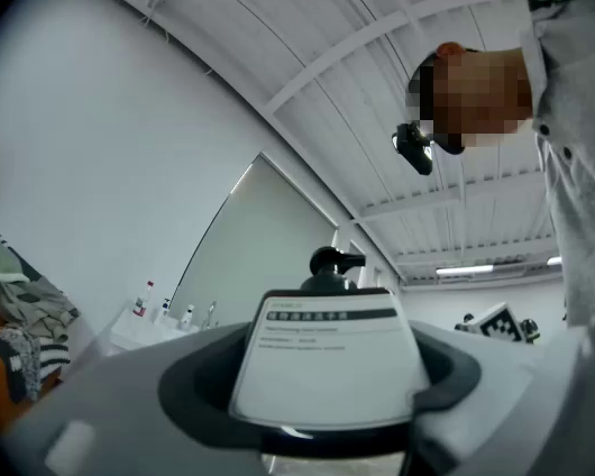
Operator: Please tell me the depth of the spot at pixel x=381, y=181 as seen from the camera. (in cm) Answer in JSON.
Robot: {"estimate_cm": 198.4}
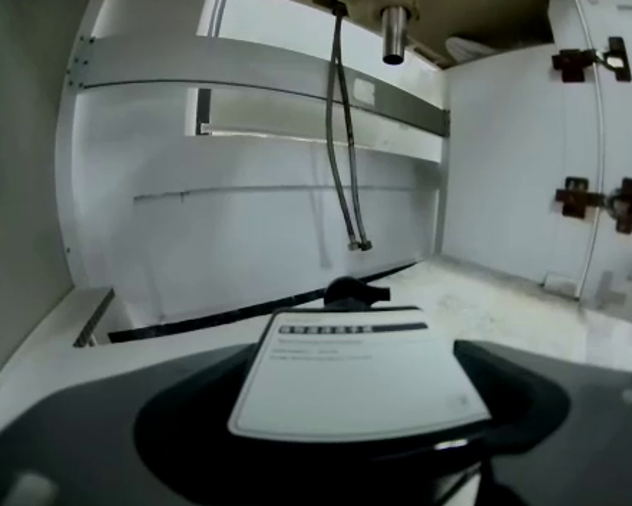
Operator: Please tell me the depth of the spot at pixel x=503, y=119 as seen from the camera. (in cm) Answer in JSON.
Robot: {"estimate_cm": 20.5}
